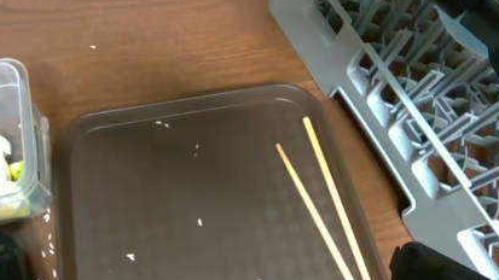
Prompt: how far is the black tray at x=177, y=192 off the gripper centerline, left or right (centimeters)? Roughly is fine. Format: JSON Positive means right.
Response: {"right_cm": -3}

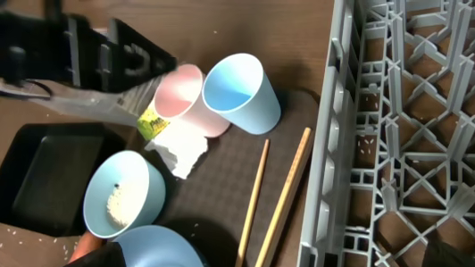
Prompt: how far is the blue bowl at x=127, y=166 off the gripper centerline, left or right (centimeters)? Roughly is fine. Format: JSON Use signs: + is right.
Response: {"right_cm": -22}

